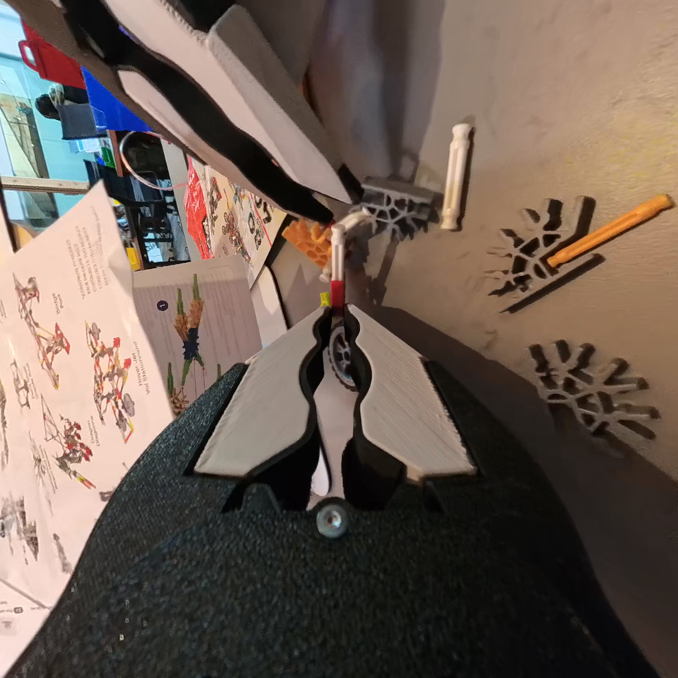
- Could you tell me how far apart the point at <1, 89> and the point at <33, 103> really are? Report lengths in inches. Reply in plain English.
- The direct distance between the point at <1, 89> and the point at <33, 103> works out to 16.8 inches.
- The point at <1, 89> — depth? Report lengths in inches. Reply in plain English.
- The z-distance from the camera to the point at <1, 89> is 155.0 inches.
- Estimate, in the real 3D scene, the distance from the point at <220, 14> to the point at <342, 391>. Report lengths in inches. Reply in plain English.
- The distance of the point at <220, 14> from the point at <342, 391> is about 7.1 inches.
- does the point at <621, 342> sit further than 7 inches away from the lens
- no
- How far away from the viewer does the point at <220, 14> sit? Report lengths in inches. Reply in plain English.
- In camera coordinates, the point at <220, 14> has a depth of 3.0 inches.
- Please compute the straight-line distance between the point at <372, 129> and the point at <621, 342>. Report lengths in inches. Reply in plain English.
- The point at <621, 342> lies at a distance from the point at <372, 129> of about 5.1 inches.
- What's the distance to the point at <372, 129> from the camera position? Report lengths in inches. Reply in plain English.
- Relative to the camera, the point at <372, 129> sits at a depth of 5.2 inches.
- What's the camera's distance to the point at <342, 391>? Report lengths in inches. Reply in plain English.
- In this image, the depth of the point at <342, 391> is roughly 8.0 inches.
